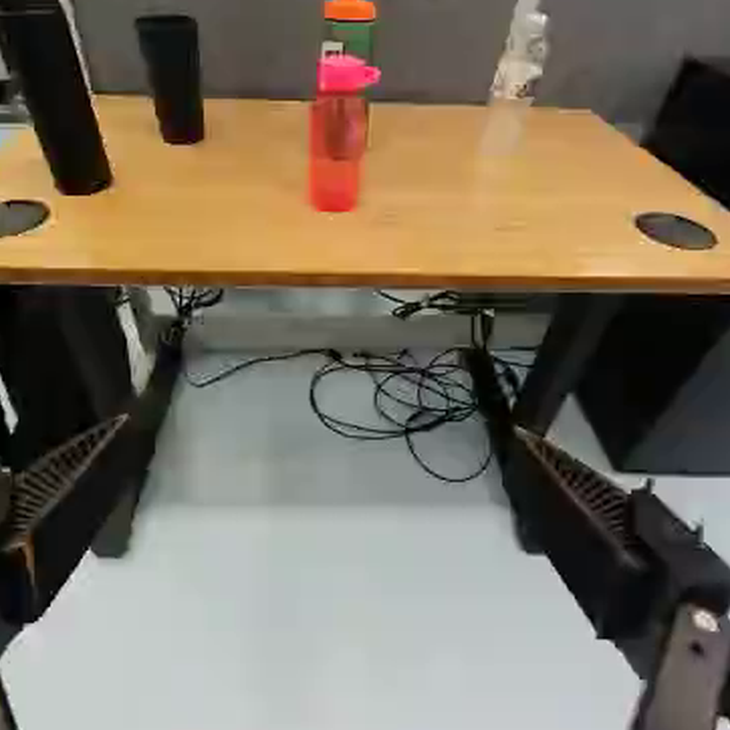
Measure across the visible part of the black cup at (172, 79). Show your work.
Physical span ~ 7.3 cm
Edges: (149, 81), (199, 77)
Span in the image = sqrt((199 - 149)**2 + (81 - 77)**2) = 50 px
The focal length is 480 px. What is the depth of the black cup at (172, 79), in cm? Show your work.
Distance = focal length * physical span / span in the image = 480 * 7.3 / 50 = 70.1 cm
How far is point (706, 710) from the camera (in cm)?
8.5
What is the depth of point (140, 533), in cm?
98.6
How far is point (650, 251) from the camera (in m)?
0.563
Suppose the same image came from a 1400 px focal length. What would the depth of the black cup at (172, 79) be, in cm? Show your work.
Distance = focal length * physical span / span in the image = 1400 * 7.3 / 50 = 204.4 cm
